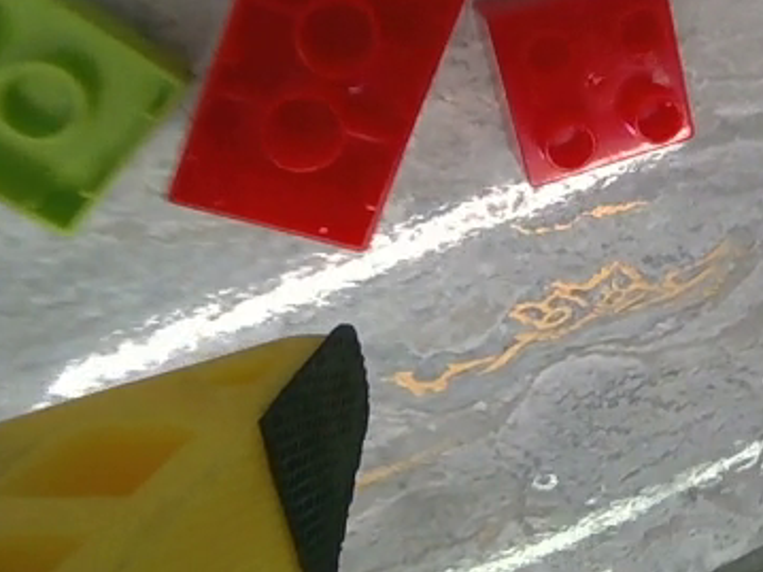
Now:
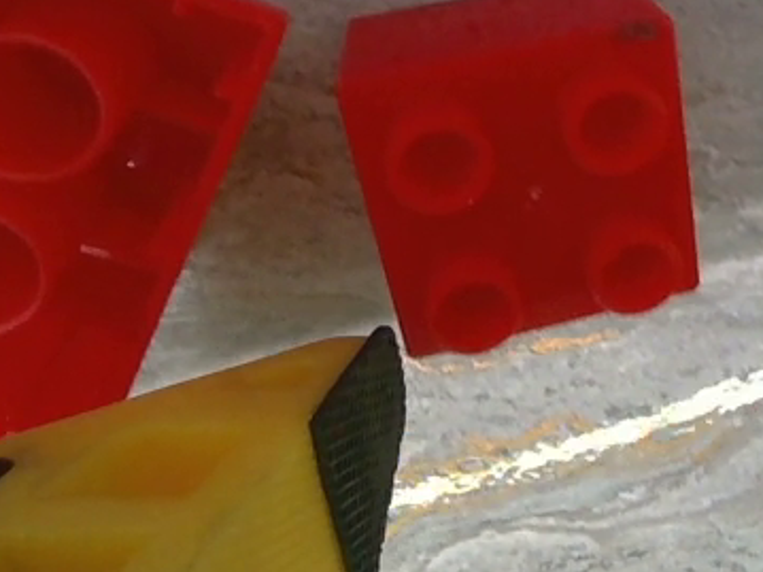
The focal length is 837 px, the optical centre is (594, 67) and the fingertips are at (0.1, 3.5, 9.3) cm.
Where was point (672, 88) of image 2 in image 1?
[668, 13]
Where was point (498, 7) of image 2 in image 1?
out of view
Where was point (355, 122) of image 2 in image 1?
[498, 46]
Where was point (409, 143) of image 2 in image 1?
[529, 52]
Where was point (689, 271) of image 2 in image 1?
[690, 121]
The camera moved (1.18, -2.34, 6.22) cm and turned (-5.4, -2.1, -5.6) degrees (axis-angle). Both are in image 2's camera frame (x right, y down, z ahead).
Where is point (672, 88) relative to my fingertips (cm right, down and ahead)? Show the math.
In image 1: (668, 13)
Lens distortion: small
Corrected for the turn = (668, 13) rotated by (5.4, 2.1, 5.6) degrees = (709, -58)
Disparity in y = -58 - 88 = -146 px
Pixels from centre = -58 - 67 = -125 px
Depth = (focal length * move down - pixels from centre * move ahead) / disparity = (837 * (-2.34) - (-125) * 6.22) / (-146) = (-1958.58 - (-777.5)) / (-146) = -1181.08 / (-146) = 8.1 cm
Right of the camera = (x - centre x) * depth / focal length = (672 - 594) * 8.1 / 837 = 0.8 cm
Down from the camera = (y - centre y) * depth / focal length = (88 - 67) * 8.1 / 837 = 0.2 cm
From the fingertips = (right, down, depth) - fingertips = (0.8, 0.2, 8.1) - (0.1, 3.5, 9.3) = (0.7, -3.3, -1.2) cm
If I closed now, would that point be between the fingertips? no
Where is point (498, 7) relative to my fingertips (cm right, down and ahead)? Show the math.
In image 1: out of view, so can't triangulate
Depth: about 8.7 cm
Right of the camera = (x - centre x) * depth / focal length = (498 - 594) * 8.7 / 837 = -1.0 cm
Down from the camera = (y - centre y) * depth / focal length = (7 - 67) * 8.7 / 837 = -0.6 cm
From the fingertips = (right, down, depth) - fingertips = (-1.0, -0.6, 8.7) - (0.1, 3.5, 9.3) = (-1.1, -4.1, -0.6) cm
If I closed now, would that point be between the fingertips? no
